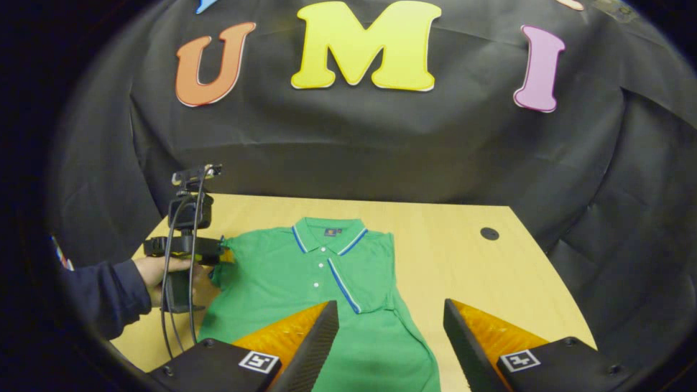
how far away is pixel (x=565, y=98) from the camera in this shot
I need it in millimeters.

383 mm

Please compare pixel (x=528, y=312) and pixel (x=353, y=208) and say which is nearer to the camera.

Pixel (x=528, y=312)

how far away is pixel (x=545, y=198) from pixel (x=567, y=286)
I need it in millimeters.

482 mm

What depth does the camera see pixel (x=468, y=362) at? I need it in millimeters.

71 mm

Pixel (x=545, y=198) is further than pixel (x=276, y=311) by how much? I need it in millimeters.

237 mm

